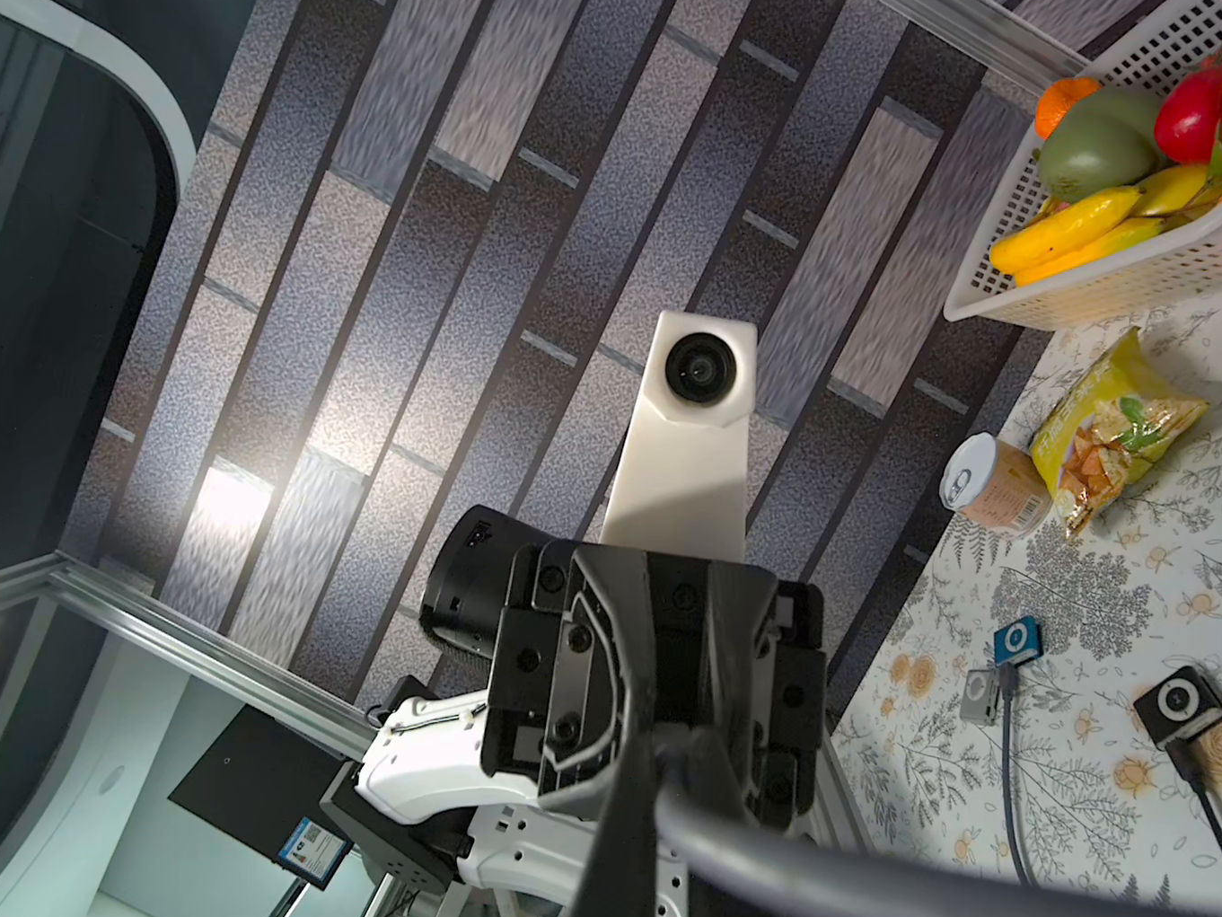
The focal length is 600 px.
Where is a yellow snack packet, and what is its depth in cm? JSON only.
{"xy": [1113, 425], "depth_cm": 45.4}
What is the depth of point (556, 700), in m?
0.18
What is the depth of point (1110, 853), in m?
0.36
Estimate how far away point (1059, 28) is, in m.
0.64
